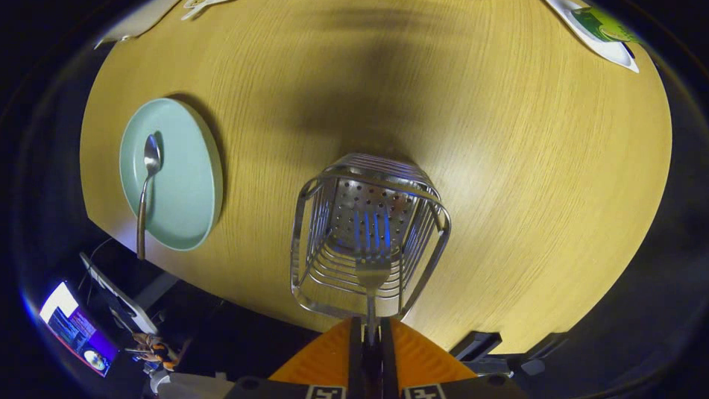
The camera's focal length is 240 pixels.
Prompt: Between pixel (481, 70) and pixel (458, 382), which is further from where the shot was taken?
Response: Pixel (481, 70)

Prompt: Measure the straight-line distance from pixel (330, 214) to pixel (481, 70).
Response: 20.0 centimeters

Prompt: How far is it from pixel (481, 242) over to pixel (458, 382)?
Response: 18.3 centimeters

Prompt: How much is the distance from pixel (341, 297) to pixel (325, 138)?
Response: 20.2 centimeters

Prompt: Has pixel (330, 214) got more than 16 centimeters of space between it and the camera? Reply YES or NO.
Response: YES

